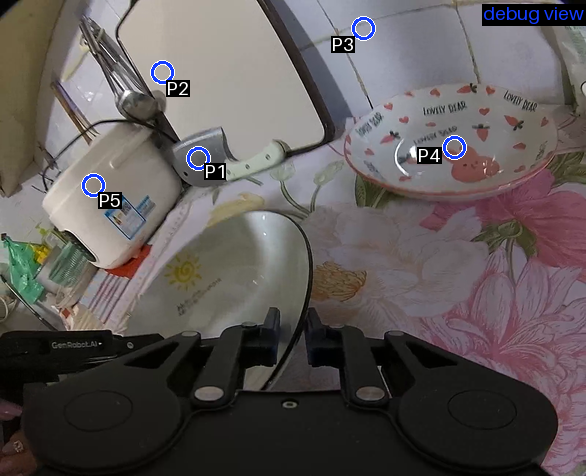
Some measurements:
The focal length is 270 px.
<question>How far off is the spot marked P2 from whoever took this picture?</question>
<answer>33.5 cm</answer>
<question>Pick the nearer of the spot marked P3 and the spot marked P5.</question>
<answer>the spot marked P3</answer>
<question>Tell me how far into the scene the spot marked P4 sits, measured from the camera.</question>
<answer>20.1 cm</answer>
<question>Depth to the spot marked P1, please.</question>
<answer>42.9 cm</answer>
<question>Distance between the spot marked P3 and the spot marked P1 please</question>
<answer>33.0 cm</answer>
